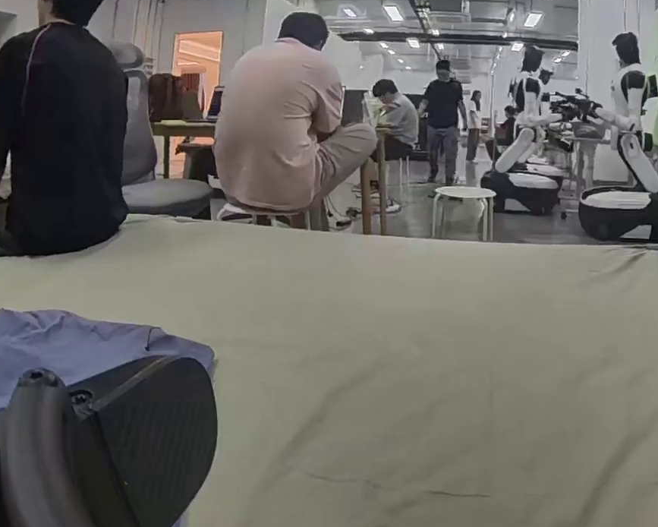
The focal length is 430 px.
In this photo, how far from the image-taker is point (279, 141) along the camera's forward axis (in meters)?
1.437

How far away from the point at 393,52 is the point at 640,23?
4195mm

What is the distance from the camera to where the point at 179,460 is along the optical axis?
91 mm

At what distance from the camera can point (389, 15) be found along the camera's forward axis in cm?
679.5

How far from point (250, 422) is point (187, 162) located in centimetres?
192.6

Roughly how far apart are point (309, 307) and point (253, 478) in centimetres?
36.4

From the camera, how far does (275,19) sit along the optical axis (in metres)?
6.341

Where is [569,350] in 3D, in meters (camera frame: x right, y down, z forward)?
(0.303, 0.128, 0.505)

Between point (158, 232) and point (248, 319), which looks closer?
point (248, 319)

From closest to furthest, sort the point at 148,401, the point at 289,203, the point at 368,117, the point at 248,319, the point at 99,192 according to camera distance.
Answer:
the point at 148,401 → the point at 248,319 → the point at 99,192 → the point at 289,203 → the point at 368,117

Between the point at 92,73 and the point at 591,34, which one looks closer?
the point at 92,73

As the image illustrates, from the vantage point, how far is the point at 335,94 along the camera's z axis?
1.576 meters

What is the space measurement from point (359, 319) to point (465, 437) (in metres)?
0.286

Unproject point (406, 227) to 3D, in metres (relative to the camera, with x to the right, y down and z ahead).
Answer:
(0.589, -0.273, 3.279)

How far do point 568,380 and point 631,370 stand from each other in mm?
87

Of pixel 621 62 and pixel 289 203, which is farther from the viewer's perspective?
pixel 621 62

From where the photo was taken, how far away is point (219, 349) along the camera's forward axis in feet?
1.833

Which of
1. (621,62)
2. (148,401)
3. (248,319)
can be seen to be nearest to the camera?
(148,401)

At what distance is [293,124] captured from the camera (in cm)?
145.6

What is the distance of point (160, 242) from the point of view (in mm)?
1005

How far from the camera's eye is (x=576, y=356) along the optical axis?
487mm

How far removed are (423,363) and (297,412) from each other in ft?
0.561

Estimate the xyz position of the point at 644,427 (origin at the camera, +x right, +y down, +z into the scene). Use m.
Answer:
(0.292, 0.185, 0.338)
